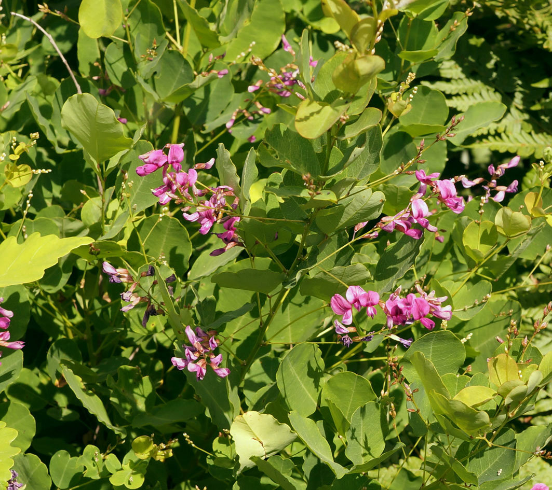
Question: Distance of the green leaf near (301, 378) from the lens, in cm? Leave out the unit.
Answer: 39.2

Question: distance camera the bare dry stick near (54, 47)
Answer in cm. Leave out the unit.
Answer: 49.2

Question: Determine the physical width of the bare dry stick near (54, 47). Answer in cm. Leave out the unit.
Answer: 0.2

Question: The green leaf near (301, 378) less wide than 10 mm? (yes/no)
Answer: No.

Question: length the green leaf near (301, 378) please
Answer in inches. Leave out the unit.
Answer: 1.2

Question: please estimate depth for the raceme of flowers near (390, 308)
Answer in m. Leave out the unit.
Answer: 0.366

